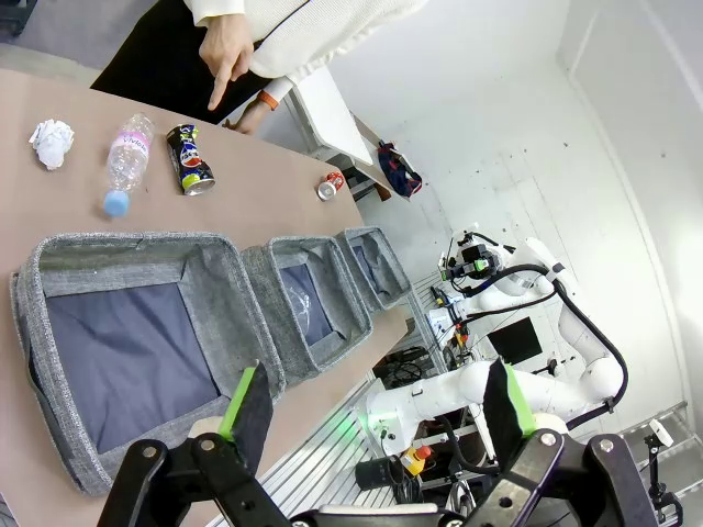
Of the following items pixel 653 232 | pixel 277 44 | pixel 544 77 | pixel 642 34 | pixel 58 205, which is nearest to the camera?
pixel 58 205

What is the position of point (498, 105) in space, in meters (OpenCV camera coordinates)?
(1.386, -1.605, 3.521)

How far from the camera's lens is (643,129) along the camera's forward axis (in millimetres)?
2418

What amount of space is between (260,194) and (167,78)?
318 mm

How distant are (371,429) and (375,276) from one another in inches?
17.57

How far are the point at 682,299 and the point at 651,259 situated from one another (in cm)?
51.4

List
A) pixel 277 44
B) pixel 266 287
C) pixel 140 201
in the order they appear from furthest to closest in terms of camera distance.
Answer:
1. pixel 277 44
2. pixel 266 287
3. pixel 140 201

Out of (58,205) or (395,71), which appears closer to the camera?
(58,205)

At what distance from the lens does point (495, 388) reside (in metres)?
0.134

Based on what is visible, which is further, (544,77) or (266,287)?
(544,77)

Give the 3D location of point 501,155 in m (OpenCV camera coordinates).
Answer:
(1.392, -1.099, 3.564)

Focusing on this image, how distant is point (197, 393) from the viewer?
0.447 metres

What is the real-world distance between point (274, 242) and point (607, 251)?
364.0 cm

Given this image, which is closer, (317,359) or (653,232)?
(317,359)

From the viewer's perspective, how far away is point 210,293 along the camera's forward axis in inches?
20.12

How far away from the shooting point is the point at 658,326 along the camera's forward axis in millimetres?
3066

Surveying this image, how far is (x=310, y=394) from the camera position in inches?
26.53

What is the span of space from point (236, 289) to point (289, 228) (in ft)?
1.204

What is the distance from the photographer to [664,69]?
5.850 feet

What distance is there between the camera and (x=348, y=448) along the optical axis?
3.149 feet

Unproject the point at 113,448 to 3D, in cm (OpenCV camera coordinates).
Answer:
(-24.1, 17.8, 31.4)

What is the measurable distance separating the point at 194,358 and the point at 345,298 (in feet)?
1.367

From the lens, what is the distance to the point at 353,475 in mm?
921
